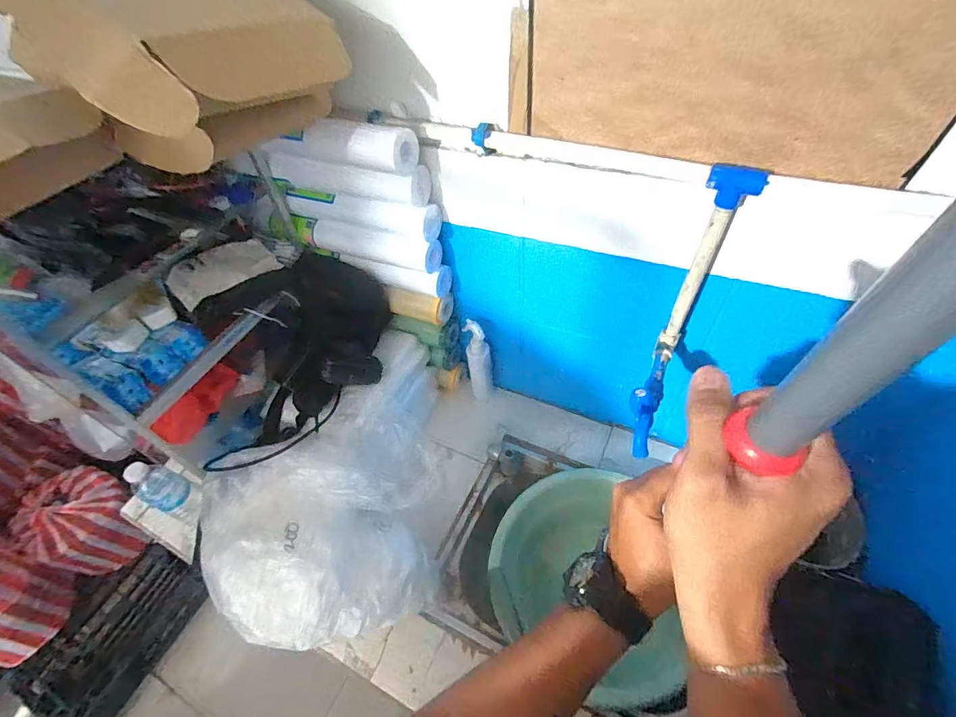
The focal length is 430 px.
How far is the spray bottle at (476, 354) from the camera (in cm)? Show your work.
Opposite edges: (473, 320), (484, 399)
Physical span ≈ 17.0 cm
Span in pixels = √((484 - 473)² + (399 - 320)²) = 80 px
Distance from the camera = focal length · physical span / span in pixels = 430 · 17.0 / 80 = 91.4 cm
